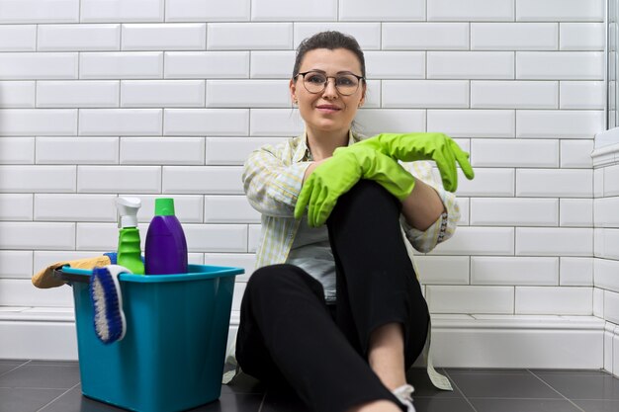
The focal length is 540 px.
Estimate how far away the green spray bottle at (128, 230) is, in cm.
118.4
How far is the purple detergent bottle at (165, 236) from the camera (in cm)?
115.2
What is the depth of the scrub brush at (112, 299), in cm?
108.4
